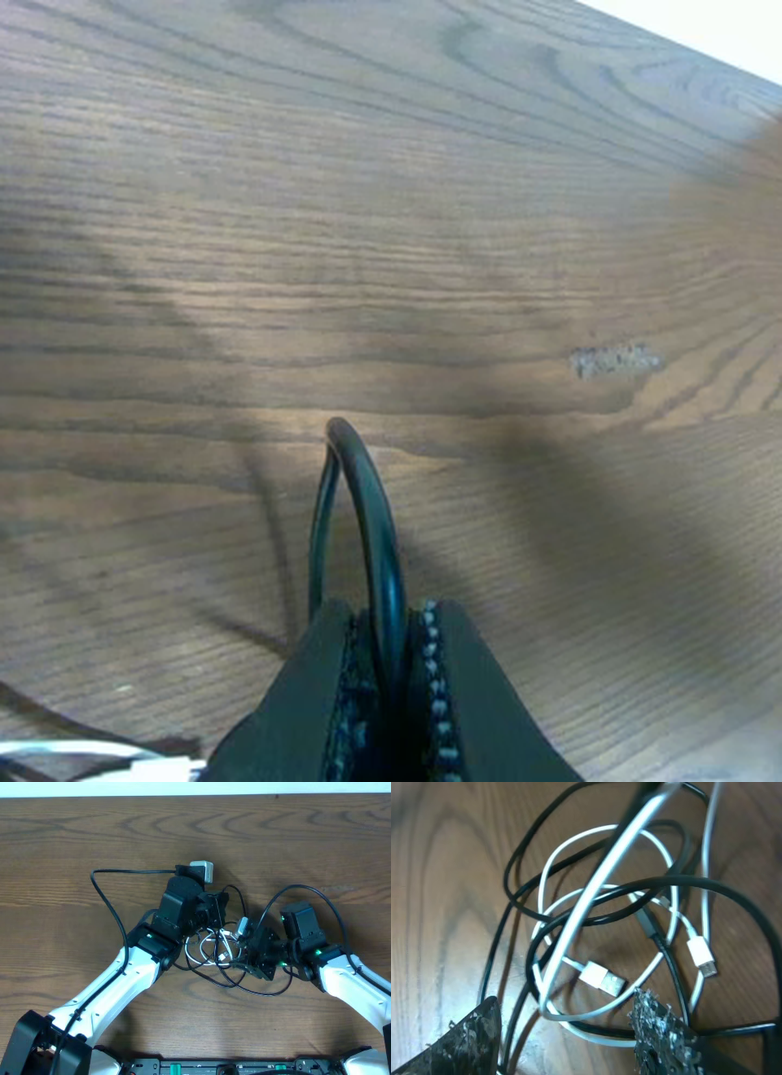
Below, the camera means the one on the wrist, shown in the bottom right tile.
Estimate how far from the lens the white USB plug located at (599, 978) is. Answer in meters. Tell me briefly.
About 0.166 metres.
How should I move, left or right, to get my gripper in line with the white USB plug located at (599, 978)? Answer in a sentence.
I'm going with right.
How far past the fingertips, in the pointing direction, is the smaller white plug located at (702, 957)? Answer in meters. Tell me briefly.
0.061 metres.
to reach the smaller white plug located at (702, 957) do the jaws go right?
yes
